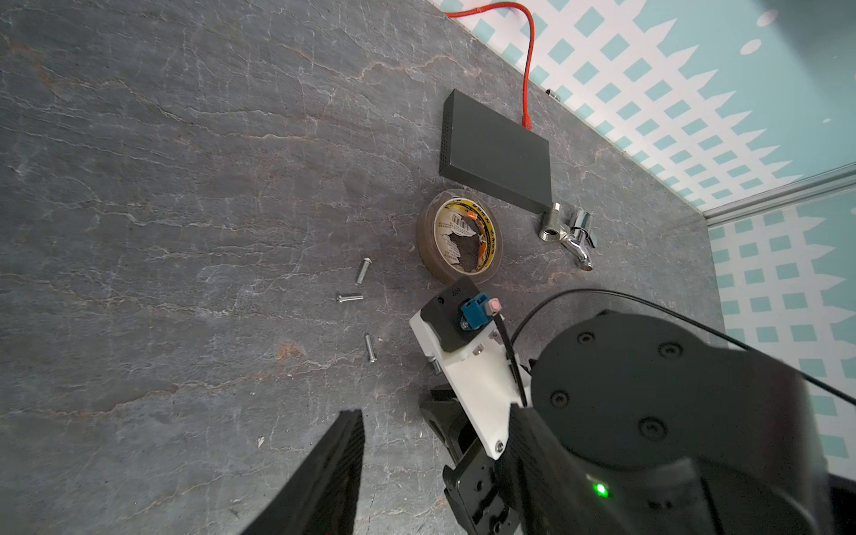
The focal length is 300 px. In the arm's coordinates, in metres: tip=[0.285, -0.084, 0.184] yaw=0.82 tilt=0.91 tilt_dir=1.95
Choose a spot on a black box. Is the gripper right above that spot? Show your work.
Black box: at (495, 157)
Going straight down, the gripper lands at: (328, 392)
Error right in the image ≈ 0.163 m
Error up in the image ≈ 0.242 m
Image right, in the arm's axes = (cos(yaw), sin(yaw)) = (cos(0.82), sin(0.82)) = (0.682, 0.731)
Image up, in the arm's axes = (-sin(yaw), cos(yaw)) = (-0.731, 0.682)
Move = error right × image right + error up × image up = 0.163 × (0.682, 0.731) + 0.242 × (-0.731, 0.682) = (-0.066, 0.284) m
Target = tip + move = (0.285, -0.084) + (-0.066, 0.284) = (0.219, 0.200) m
Length of the move = √((-0.066)² + 0.284²) = 0.292 m
Lined up (within 0.02 m)? 0.292 ≥ 0.02, so no
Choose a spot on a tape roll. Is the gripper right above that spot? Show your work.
Tape roll: at (459, 236)
Going straight down, the gripper lands at: (328, 392)
Error right in the image ≈ 0.125 m
Error up in the image ≈ 0.147 m
Image right, in the arm's axes = (cos(yaw), sin(yaw)) = (cos(0.82), sin(0.82)) = (0.682, 0.731)
Image up, in the arm's axes = (-sin(yaw), cos(yaw)) = (-0.731, 0.682)
Move = error right × image right + error up × image up = 0.125 × (0.682, 0.731) + 0.147 × (-0.731, 0.682) = (-0.022, 0.192) m
Target = tip + move = (0.285, -0.084) + (-0.022, 0.192) = (0.263, 0.108) m
Length of the move = √((-0.022)² + 0.192²) = 0.193 m
Lined up (within 0.02 m)? 0.193 ≥ 0.02, so no
